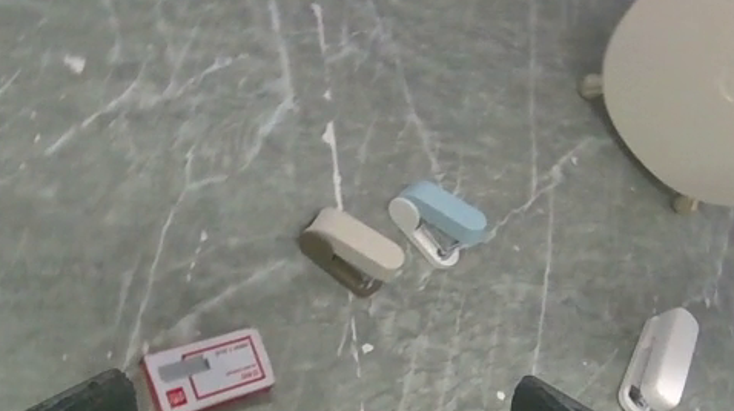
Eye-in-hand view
From the tips of the fingers, how far is it to the stapler at x=441, y=223?
34 centimeters.

